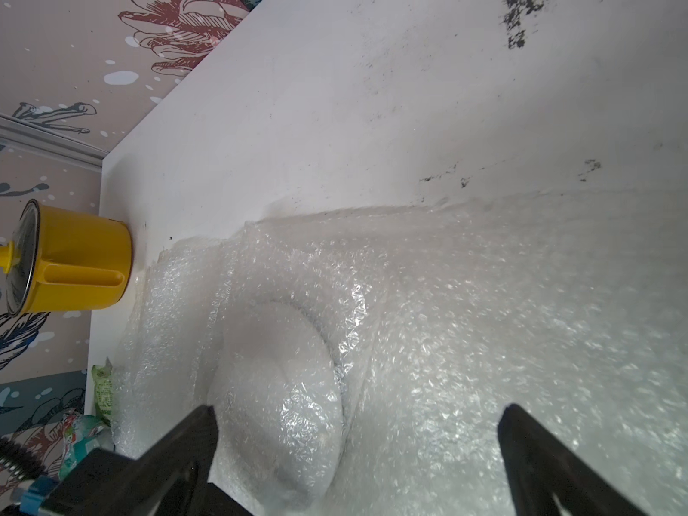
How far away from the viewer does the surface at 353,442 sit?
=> 239 millimetres
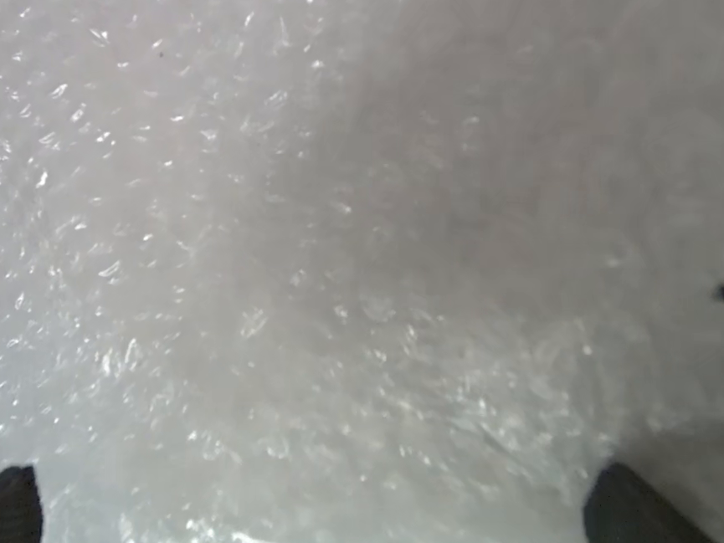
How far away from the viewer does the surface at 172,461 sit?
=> 168 millimetres
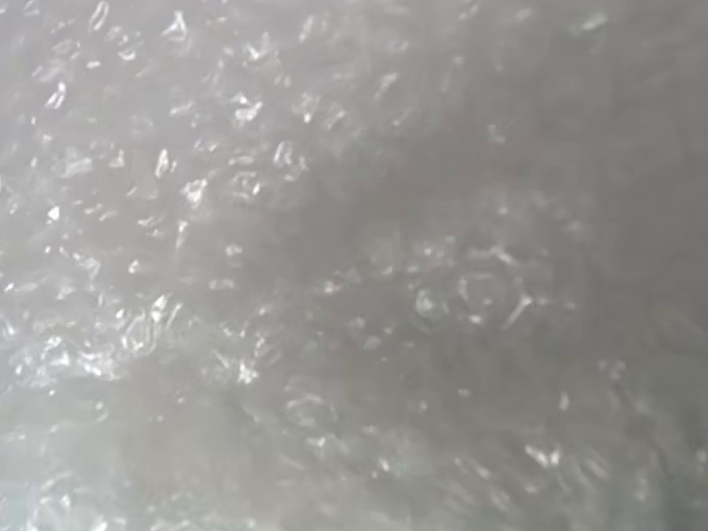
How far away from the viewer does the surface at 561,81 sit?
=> 110 millimetres
